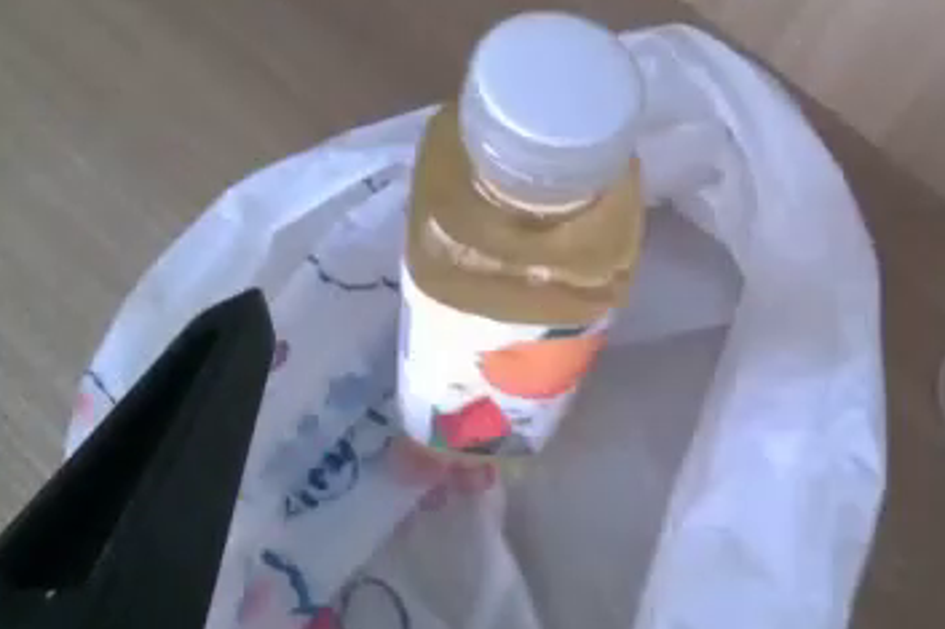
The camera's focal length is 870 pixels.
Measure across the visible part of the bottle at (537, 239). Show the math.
Physical span ≈ 5.7 cm
Opposite edges: (407, 225), (636, 251)
Span in the image = √((636 − 407)² + (251 − 225)²) = 230 px
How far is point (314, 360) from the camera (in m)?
0.297
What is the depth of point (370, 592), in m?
0.295
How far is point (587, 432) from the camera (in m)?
0.333
